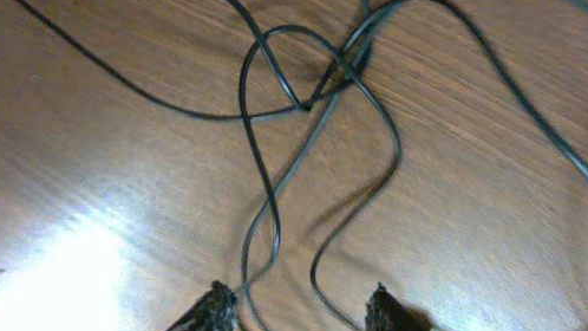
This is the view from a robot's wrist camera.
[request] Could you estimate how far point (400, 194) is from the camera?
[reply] ~22.5 cm
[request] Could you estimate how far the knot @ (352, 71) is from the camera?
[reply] ~21.0 cm
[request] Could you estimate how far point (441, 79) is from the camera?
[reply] ~20.5 cm
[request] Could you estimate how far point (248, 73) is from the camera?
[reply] ~22.5 cm
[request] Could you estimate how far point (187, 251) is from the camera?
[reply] ~26.5 cm
